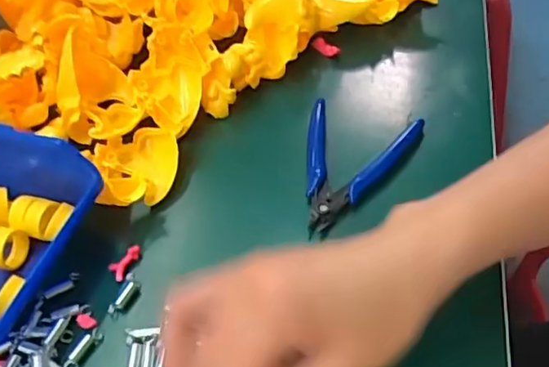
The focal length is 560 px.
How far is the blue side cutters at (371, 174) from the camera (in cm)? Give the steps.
Endpoints: (323, 99), (323, 237)
Real size: about 9.2 cm
Apparent size = 237 - 99 = 138 px
Depth = focal length * real size / apparent size = 560 * 9.2 / 138 = 37.3 cm
